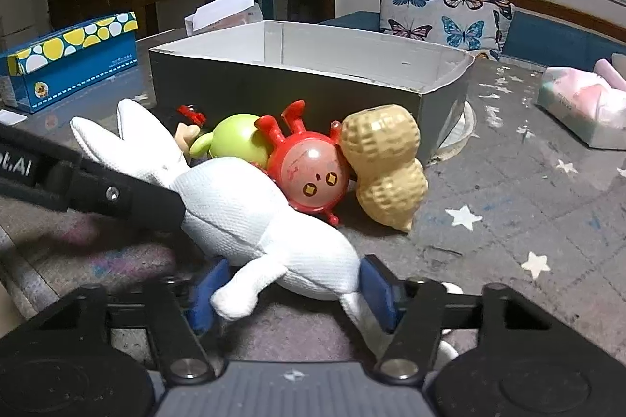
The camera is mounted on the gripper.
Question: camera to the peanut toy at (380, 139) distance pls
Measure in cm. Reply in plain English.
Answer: 18.3 cm or so.

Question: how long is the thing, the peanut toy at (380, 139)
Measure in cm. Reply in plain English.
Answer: Estimated 7.0 cm.

